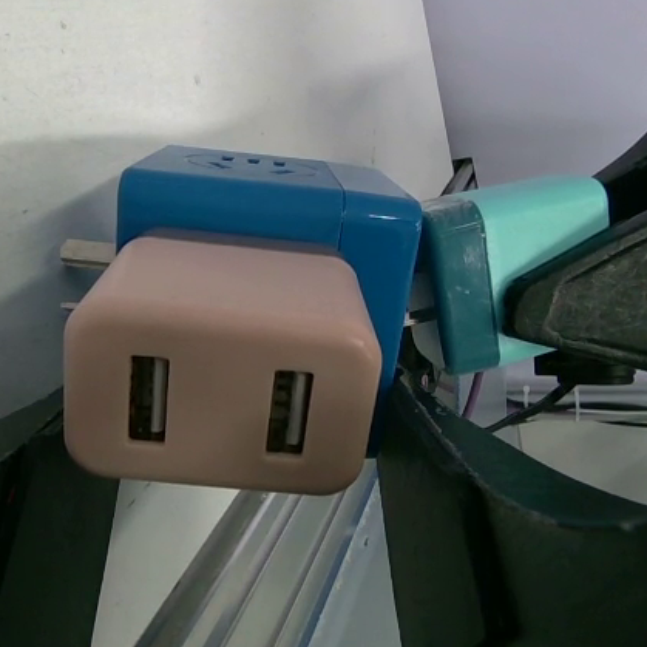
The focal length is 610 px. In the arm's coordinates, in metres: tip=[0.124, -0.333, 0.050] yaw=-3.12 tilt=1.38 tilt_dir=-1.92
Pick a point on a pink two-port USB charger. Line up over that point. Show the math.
Pink two-port USB charger: pixel (221, 365)
Going straight down, the gripper lands at: (126, 380)
Offset right in the picture ≈ -0.059 m, ignoring height (the point only appears right of the landing spot because of the viewpoint)
Offset up in the picture ≈ -0.010 m, ignoring height (the point only appears above the landing spot because of the viewpoint)
Picture right, in the arm's axes = (cos(yaw), sin(yaw)) = (cos(-3.12), sin(-3.12)) = (-1.000, -0.022)
Picture up, in the arm's axes = (-sin(yaw), cos(yaw)) = (0.022, -1.000)
Move = offset right · picture right + offset up · picture up = -0.059 · (-1.000, -0.022) + (-0.010) · (0.022, -1.000) = (0.059, 0.011) m
Goal = tip + move = (0.124, -0.333) + (0.059, 0.011) = (0.183, -0.322) m
Distance to move = √(0.059² + 0.011²) = 0.060 m
Lined up before moving (within 0.02 m)? 0.060 ≥ 0.02, so no
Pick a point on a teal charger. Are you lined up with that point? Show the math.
Teal charger: pixel (507, 272)
Going straight down, the gripper lands at: (126, 380)
Offset right in the picture ≈ 0.009 m
Offset up in the picture ≈ 0.020 m
Picture right, in the arm's axes = (cos(yaw), sin(yaw)) = (cos(-3.12), sin(-3.12)) = (-1.000, -0.022)
Picture up, in the arm's axes = (-sin(yaw), cos(yaw)) = (0.022, -1.000)
Move = offset right · picture right + offset up · picture up = 0.009 · (-1.000, -0.022) + 0.020 · (0.022, -1.000) = (-0.009, -0.020) m
Goal = tip + move = (0.124, -0.333) + (-0.009, -0.020) = (0.115, -0.353) m
Distance to move = √((-0.009)² + (-0.020)²) = 0.022 m
Lined up (within 0.02 m)? 0.022 ≥ 0.02, so no
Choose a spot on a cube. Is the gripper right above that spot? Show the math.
Cube: pixel (252, 195)
Going straight down, the gripper lands at: (126, 380)
Offset right in the picture ≈ -0.039 m, ignoring height (the point only appears right of the landing spot because of the viewpoint)
Offset up in the picture ≈ 0.026 m
Picture right, in the arm's axes = (cos(yaw), sin(yaw)) = (cos(-3.12), sin(-3.12)) = (-1.000, -0.022)
Picture up, in the arm's axes = (-sin(yaw), cos(yaw)) = (0.022, -1.000)
Move = offset right · picture right + offset up · picture up = -0.039 · (-1.000, -0.022) + 0.026 · (0.022, -1.000) = (0.040, -0.025) m
Goal = tip + move = (0.124, -0.333) + (0.040, -0.025) = (0.164, -0.358) m
Distance to move = √(0.040² + (-0.025)²) = 0.047 m
Lined up (within 0.02 m)? 0.047 ≥ 0.02, so no
